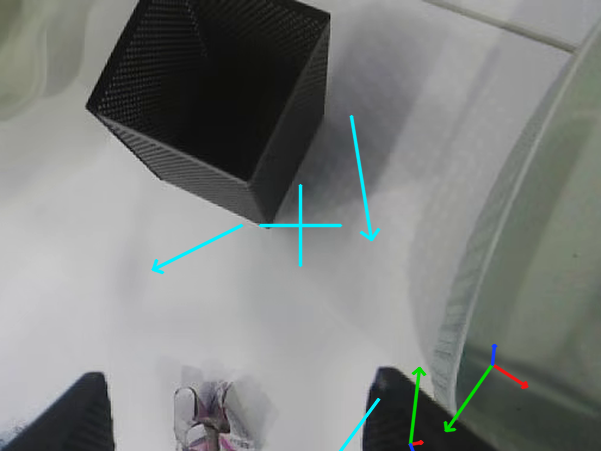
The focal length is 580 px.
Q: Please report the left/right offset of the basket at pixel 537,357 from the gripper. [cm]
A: Right by 15.4 cm.
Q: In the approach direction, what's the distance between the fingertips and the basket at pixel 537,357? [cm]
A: 14.5 cm.
